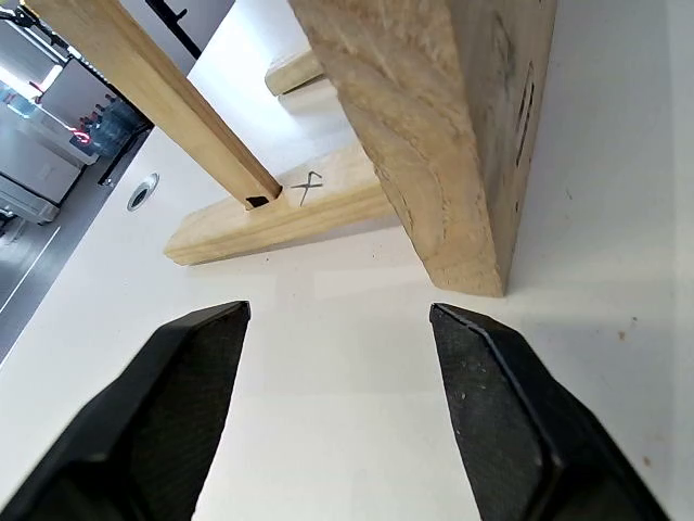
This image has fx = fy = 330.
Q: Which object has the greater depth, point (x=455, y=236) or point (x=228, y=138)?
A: Point (x=228, y=138)
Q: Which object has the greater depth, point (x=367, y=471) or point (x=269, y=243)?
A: Point (x=269, y=243)
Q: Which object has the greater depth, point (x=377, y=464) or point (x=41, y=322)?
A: Point (x=41, y=322)
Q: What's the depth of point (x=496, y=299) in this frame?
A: Roughly 12.2 centimetres
